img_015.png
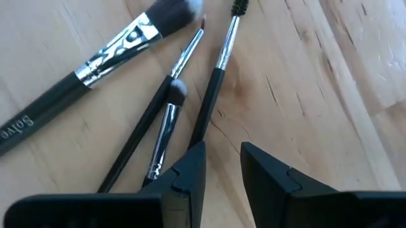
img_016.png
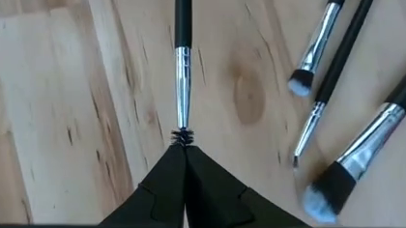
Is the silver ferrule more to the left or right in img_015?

left

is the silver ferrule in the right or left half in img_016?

right

